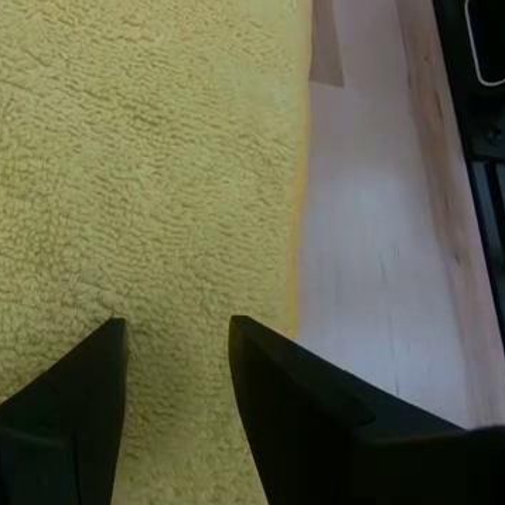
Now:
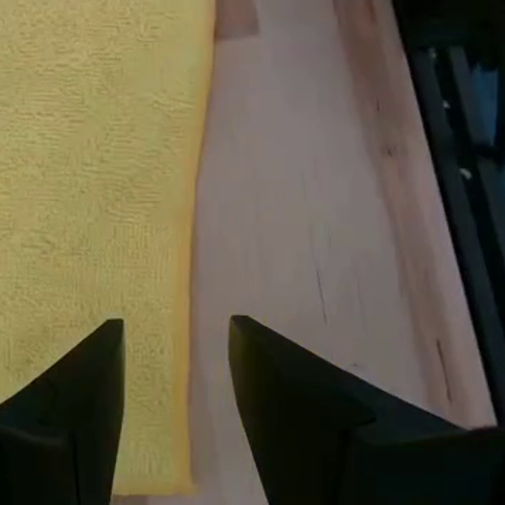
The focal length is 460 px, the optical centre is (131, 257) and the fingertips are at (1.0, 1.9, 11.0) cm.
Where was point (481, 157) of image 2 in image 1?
out of view
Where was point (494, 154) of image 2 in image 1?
out of view
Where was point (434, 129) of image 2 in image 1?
[490, 244]
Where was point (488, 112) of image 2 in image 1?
out of view
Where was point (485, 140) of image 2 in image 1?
out of view
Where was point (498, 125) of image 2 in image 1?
out of view
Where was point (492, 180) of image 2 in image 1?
out of view
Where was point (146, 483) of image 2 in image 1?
out of view
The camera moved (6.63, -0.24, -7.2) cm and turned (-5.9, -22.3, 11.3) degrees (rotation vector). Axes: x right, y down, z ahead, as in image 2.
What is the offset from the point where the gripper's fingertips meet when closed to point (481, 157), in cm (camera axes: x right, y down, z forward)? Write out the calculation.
Match in image 1: out of view, so can't triangulate
Depth ≈ 17.2 cm
Right of the camera ≈ 13.3 cm
Down from the camera ≈ -3.8 cm
Offset = (right, down, depth) - fingertips = (13.3, -3.8, 17.2) - (1.0, 1.9, 11.0) = (12.3, -5.7, 6.2) cm
Would the fingertips close on that exact spot? no
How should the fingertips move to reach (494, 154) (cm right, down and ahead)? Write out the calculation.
Match in image 1: out of view, so can't triangulate
Depth ≈ 17.1 cm
Right of the camera ≈ 13.7 cm
Down from the camera ≈ -3.9 cm
Offset = (right, down, depth) - fingertips = (13.7, -3.9, 17.1) - (1.0, 1.9, 11.0) = (12.7, -5.8, 6.1) cm
Would the fingertips close on that exact spot? no
